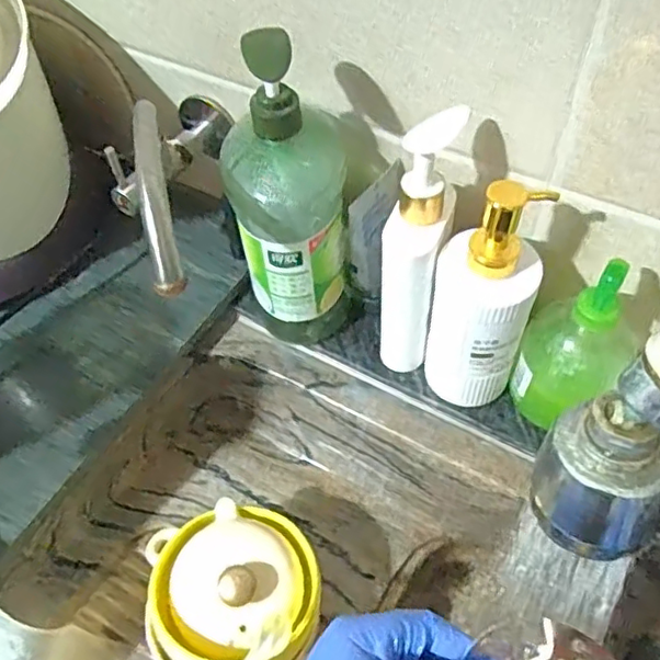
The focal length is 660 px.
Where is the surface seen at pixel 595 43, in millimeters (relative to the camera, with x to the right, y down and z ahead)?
(157, -170, 389)

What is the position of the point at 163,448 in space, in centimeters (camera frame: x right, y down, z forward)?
(-17.0, 12.1, 67.1)

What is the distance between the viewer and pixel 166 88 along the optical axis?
63.4cm

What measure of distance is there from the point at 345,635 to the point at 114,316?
421 millimetres

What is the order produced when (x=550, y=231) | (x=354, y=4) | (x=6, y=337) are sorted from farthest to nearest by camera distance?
(x=6, y=337)
(x=550, y=231)
(x=354, y=4)

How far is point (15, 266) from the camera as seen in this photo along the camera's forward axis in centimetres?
63.4

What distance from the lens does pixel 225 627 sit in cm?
49.5

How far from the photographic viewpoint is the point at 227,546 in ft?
1.714

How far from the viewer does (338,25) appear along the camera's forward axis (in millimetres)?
481

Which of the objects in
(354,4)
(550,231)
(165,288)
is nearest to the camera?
(165,288)

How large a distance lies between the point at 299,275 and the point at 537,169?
0.199 meters

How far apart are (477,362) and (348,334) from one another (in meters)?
0.149

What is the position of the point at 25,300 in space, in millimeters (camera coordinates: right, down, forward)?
(-287, -27, 619)

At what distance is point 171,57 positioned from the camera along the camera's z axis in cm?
59.9

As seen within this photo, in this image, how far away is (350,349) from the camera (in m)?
0.616

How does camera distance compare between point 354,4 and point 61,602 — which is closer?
point 354,4

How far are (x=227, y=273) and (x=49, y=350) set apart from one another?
18.8 cm

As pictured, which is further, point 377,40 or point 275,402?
point 275,402

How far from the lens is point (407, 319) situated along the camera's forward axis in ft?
1.734

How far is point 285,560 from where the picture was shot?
516mm

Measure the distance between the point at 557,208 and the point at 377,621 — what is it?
1.108 ft

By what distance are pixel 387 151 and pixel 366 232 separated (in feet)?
0.229

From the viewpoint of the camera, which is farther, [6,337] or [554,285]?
[6,337]
